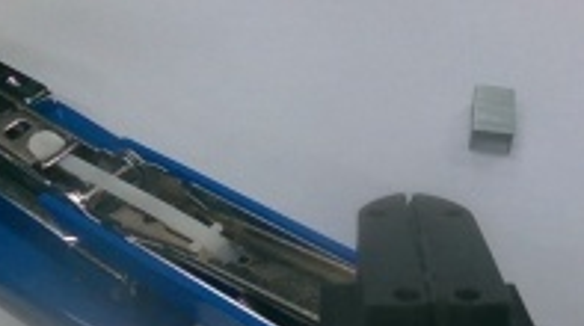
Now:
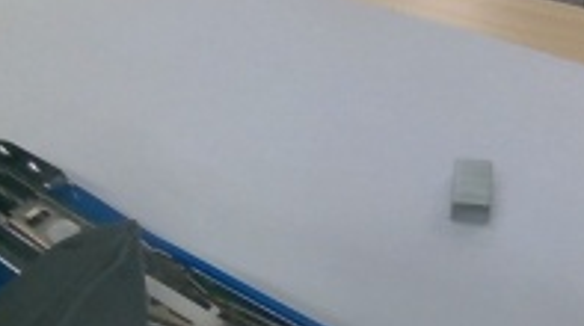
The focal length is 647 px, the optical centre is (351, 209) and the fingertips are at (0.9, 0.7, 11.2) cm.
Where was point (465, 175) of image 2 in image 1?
[486, 102]
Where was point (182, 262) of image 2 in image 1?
[179, 176]
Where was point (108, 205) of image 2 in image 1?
[96, 123]
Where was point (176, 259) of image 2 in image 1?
[173, 173]
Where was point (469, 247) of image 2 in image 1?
[491, 177]
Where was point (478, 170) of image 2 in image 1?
[500, 98]
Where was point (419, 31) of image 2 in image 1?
out of view
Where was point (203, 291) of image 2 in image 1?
[204, 208]
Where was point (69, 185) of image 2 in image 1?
[53, 101]
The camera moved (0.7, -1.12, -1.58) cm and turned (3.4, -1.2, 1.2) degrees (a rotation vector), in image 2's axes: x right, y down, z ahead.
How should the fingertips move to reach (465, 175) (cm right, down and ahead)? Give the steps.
In image 1: (486, 102)
Lens distortion: small
With the camera's turn undone = (486, 102) rotated by (-3.4, 1.2, -1.2) degrees = (497, 138)
Parallax in y = 138 - 175 = -37 px
Pixels from centre = 138 - 209 = -71 px
Depth = (focal length * move down - pixels from centre * move ahead) / parallax = (647 * (-1.12) - (-71) * (-1.58)) / (-37) = (-724.64 - 112.18) / (-37) = -836.82 / (-37) = 22.6 cm
Right of the camera = (x - centre x) * depth / focal length = (465 - 351) * 22.6 / 647 = 4.0 cm
Down from the camera = (y - centre y) * depth / focal length = (175 - 209) * 22.6 / 647 = -1.2 cm
Offset = (right, down, depth) - fingertips = (4.0, -1.2, 22.6) - (0.9, 0.7, 11.2) = (3.1, -1.9, 11.4) cm
Would the fingertips close on that exact spot? no
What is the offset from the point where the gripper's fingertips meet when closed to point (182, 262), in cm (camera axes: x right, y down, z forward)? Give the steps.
In image 1: (179, 176)
Lens distortion: small
With the camera's turn undone = (179, 176) rotated by (-3.4, 1.2, -1.2) degrees = (193, 218)
Parallax in y = 218 - 262 = -44 px
Pixels from centre = 218 - 209 = 9 px
Depth = (focal length * move down - pixels from centre * move ahead) / parallax = (647 * (-1.12) - 9 * (-1.58)) / (-44) = (-724.64 - (-14.22)) / (-44) = -710.42 / (-44) = 16.1 cm
Right of the camera = (x - centre x) * depth / focal length = (182 - 351) * 16.1 / 647 = -4.2 cm
Down from the camera = (y - centre y) * depth / focal length = (262 - 209) * 16.1 / 647 = 1.3 cm
Offset = (right, down, depth) - fingertips = (-4.2, 1.3, 16.1) - (0.9, 0.7, 11.2) = (-5.1, 0.6, 4.9) cm
Would the fingertips close on that exact spot? no
